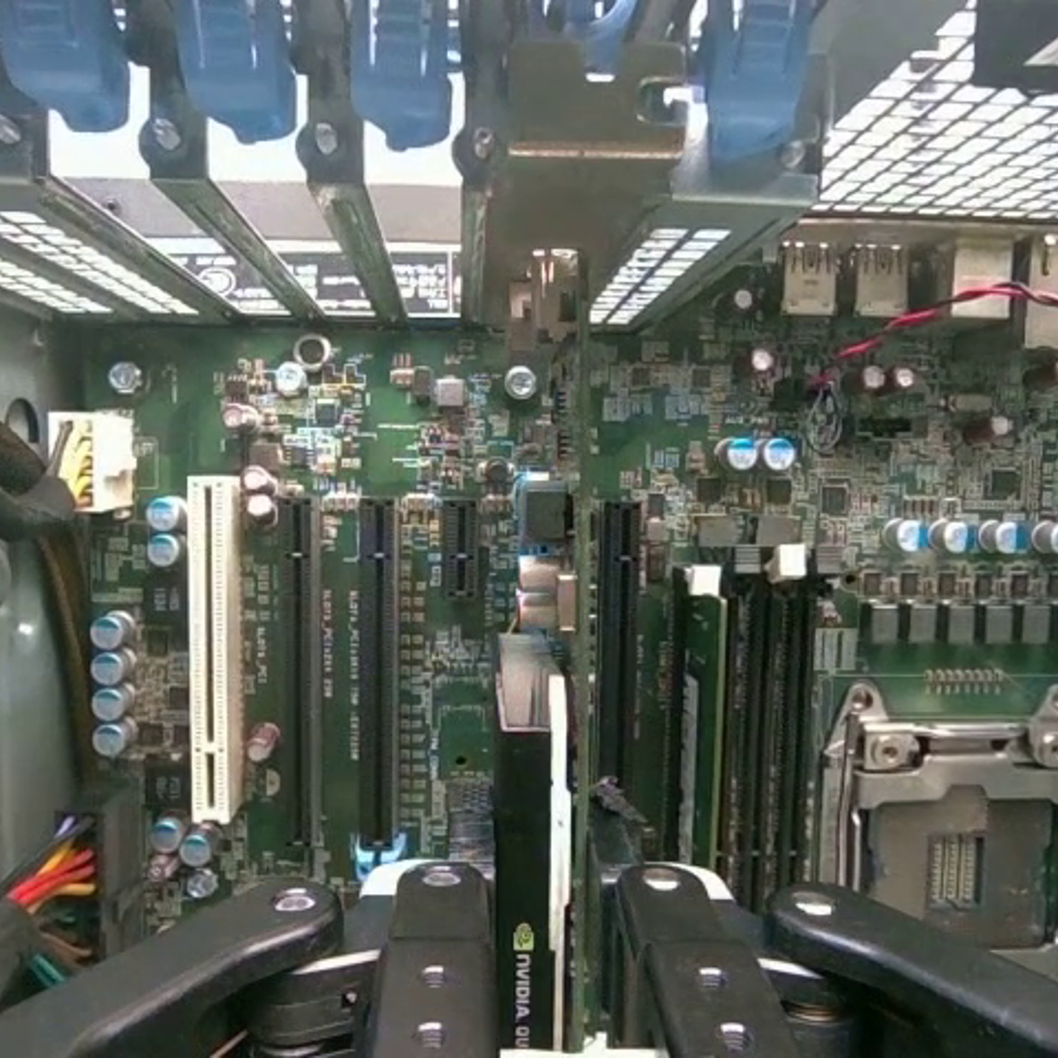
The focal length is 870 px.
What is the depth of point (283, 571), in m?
0.222
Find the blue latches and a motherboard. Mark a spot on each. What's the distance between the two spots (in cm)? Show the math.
Blue latches: at (234, 67), depth ≈ 9.8 cm
Motherboard: at (411, 441), depth ≈ 22.4 cm
Gap in the image plane ≈ 3.0 cm
Depth gap = 22.4 - 9.8 = 12.6 cm
Straight-line distance = √(gap in the image plane² + depth gap²) = √(3.0² + 12.6²) = 13.0 cm
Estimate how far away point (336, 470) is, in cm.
22.3
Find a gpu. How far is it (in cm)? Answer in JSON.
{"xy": [534, 772], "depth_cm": 11.9}
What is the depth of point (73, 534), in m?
0.212
